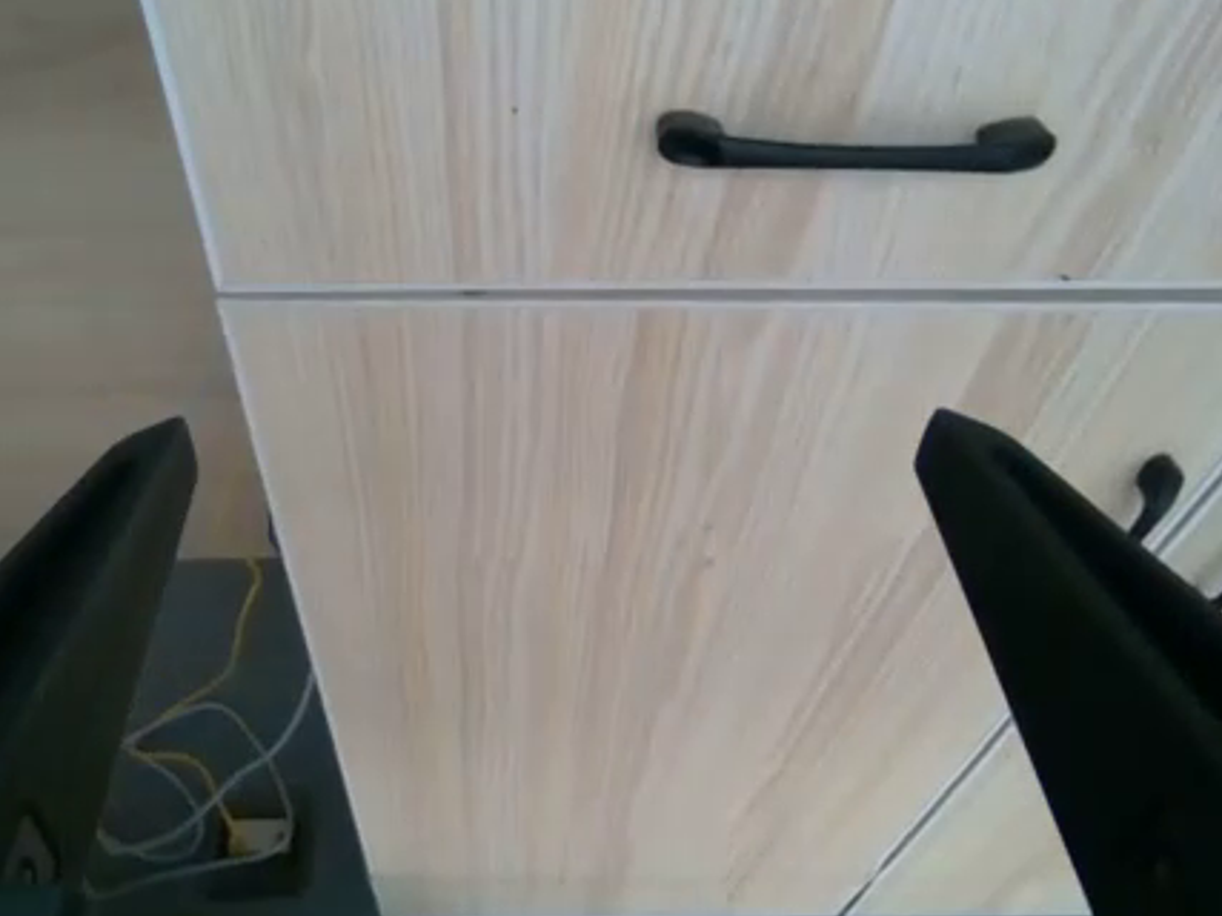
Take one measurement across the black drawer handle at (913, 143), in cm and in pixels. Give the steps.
Actual size ≈ 14.4 cm
Opposite edges: (656, 138), (1054, 147)
Size in pixels = √((1054 − 656)² + (147 − 138)²) = 398 px
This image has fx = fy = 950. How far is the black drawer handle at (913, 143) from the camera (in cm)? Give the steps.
Depth = focal length × actual size ÷ size in pixels = 950 × 14.4 ÷ 398 = 34.4 cm
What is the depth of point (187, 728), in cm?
107.2
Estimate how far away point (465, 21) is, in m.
0.297
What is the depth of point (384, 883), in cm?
88.8
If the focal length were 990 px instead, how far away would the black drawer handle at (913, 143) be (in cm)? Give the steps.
Depth = focal length × actual size ÷ size in pixels = 990 × 14.4 ÷ 398 = 35.8 cm
